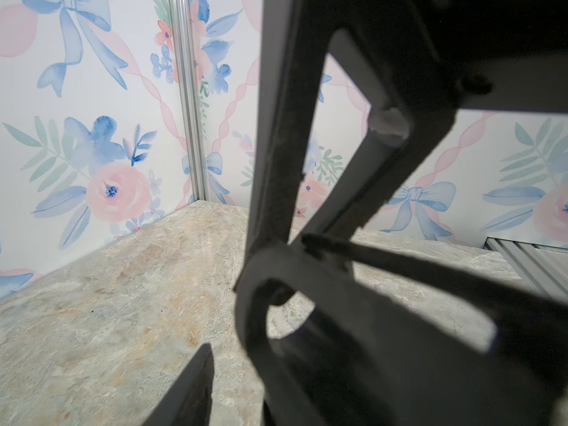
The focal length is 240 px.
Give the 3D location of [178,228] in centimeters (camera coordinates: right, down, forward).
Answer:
(-23.9, 3.3, 52.1)

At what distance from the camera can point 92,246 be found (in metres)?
0.46

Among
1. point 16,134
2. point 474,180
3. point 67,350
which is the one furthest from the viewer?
point 474,180

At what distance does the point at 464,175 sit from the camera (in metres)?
0.50

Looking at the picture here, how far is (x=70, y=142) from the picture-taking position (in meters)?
0.40

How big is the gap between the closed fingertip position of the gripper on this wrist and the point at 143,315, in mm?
289

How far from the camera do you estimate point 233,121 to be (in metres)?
0.63

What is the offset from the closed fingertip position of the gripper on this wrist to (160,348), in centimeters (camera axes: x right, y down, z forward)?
(-13.7, 9.4, 17.0)

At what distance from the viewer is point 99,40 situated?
0.42 metres

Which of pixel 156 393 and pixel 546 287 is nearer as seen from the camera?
pixel 156 393

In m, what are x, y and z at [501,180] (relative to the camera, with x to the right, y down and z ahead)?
(0.413, -0.059, 0.481)

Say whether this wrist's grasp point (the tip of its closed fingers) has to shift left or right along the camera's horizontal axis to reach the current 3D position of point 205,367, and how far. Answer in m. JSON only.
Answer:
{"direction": "left", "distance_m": 0.021}

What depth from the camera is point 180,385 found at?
68 mm

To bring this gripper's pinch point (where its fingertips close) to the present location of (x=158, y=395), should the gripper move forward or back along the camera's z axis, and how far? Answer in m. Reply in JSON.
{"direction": "forward", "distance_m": 0.125}

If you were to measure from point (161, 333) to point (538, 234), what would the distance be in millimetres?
684

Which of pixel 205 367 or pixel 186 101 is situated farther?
pixel 186 101

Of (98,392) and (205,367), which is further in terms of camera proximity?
(98,392)

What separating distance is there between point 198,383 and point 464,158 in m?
0.58

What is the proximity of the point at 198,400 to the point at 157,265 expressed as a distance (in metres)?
0.38

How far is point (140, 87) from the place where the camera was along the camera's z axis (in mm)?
514

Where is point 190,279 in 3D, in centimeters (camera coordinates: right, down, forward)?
(-15.0, 10.0, 37.1)

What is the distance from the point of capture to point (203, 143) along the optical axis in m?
0.68

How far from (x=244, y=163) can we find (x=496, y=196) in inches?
22.03

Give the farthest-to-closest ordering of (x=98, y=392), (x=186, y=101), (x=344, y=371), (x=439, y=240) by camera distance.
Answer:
(x=186, y=101) > (x=439, y=240) > (x=98, y=392) > (x=344, y=371)

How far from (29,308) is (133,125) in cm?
36.6

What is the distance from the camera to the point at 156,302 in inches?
12.81

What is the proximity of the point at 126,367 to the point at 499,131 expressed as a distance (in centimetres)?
66.2
